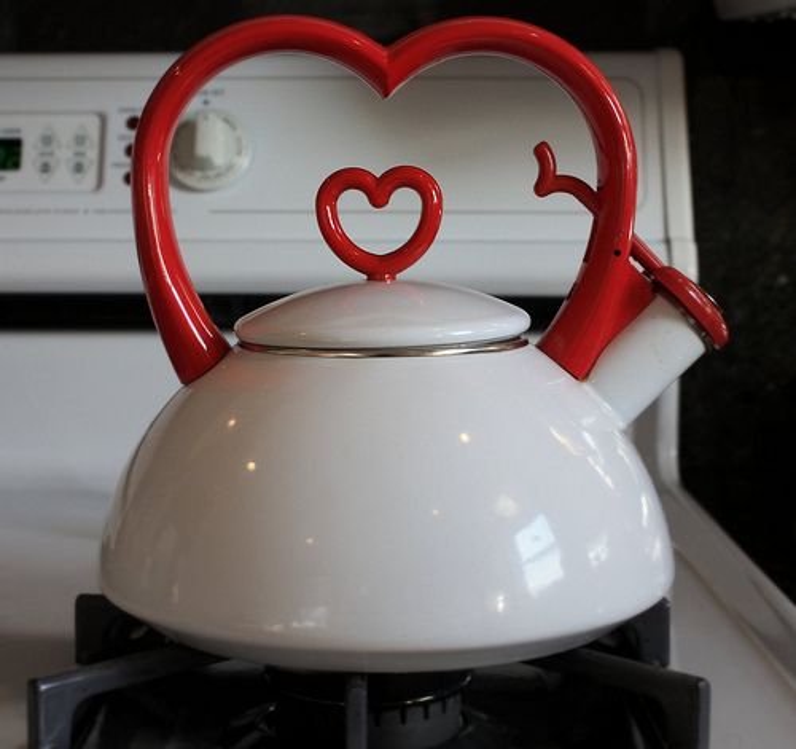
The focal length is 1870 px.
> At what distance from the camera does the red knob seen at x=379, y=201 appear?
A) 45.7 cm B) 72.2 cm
B)
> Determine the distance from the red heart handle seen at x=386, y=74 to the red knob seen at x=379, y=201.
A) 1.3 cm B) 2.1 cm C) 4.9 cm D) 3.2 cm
C)
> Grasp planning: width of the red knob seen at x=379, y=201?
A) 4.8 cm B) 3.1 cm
A)
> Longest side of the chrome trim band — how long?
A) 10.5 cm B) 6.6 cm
A)
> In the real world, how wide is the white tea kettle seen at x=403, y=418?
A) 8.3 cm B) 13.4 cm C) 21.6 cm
C)
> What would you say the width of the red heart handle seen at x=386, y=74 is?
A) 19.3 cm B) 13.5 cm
A)
